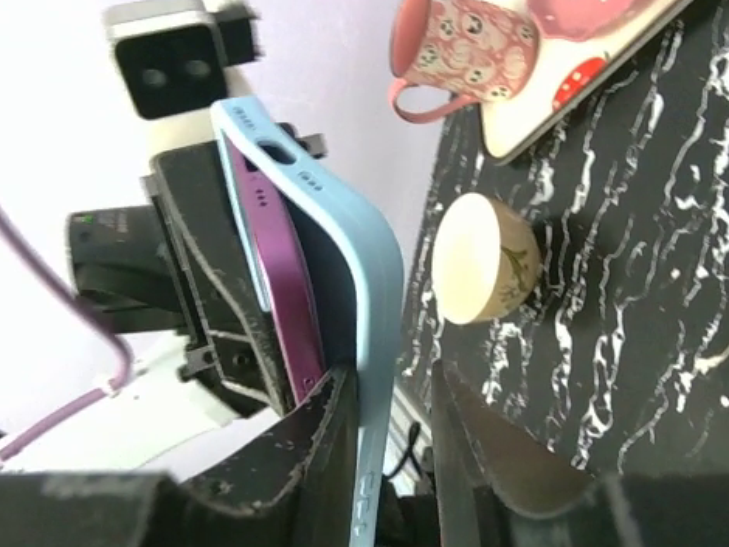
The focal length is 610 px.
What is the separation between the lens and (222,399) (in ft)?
1.247

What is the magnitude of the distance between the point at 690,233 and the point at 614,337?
0.317ft

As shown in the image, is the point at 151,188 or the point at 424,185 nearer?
the point at 151,188

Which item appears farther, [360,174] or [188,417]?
[360,174]

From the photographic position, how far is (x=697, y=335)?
37.6cm

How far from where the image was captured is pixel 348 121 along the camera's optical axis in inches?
29.88

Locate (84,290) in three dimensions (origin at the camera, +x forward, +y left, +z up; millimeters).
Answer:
(323, 145, -9)

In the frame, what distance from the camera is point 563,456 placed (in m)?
0.482

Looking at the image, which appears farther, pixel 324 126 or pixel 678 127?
pixel 324 126

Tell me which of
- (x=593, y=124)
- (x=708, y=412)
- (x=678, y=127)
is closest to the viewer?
(x=708, y=412)

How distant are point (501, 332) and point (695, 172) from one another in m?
0.247

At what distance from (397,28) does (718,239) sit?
366 mm

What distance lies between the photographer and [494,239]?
0.504 m

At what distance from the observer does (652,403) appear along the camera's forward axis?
404mm

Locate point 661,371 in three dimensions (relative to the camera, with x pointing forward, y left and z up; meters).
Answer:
(0.399, -0.202, -0.066)

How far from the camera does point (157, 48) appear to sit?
0.245 metres

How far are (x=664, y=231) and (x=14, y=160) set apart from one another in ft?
2.121

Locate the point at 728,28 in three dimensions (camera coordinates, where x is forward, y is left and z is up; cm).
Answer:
(37.9, -23.4, 15.8)

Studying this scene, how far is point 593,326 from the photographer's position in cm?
46.6

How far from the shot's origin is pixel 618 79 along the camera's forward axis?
1.541 feet

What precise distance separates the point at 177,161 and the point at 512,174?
418 millimetres

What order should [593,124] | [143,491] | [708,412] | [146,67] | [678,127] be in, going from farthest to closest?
[593,124] → [678,127] → [708,412] → [146,67] → [143,491]

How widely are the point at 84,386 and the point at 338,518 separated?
74.7 centimetres
